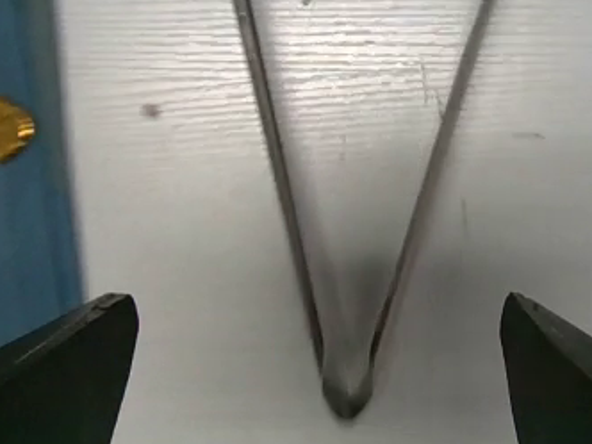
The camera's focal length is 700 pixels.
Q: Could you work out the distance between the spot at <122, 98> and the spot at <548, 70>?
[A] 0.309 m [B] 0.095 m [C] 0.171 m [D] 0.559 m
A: C
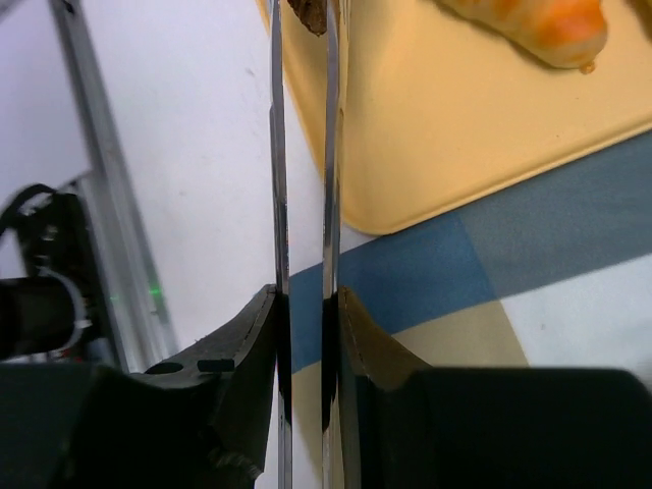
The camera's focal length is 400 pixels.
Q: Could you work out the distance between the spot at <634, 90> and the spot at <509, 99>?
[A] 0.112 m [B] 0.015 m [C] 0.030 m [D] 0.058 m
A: D
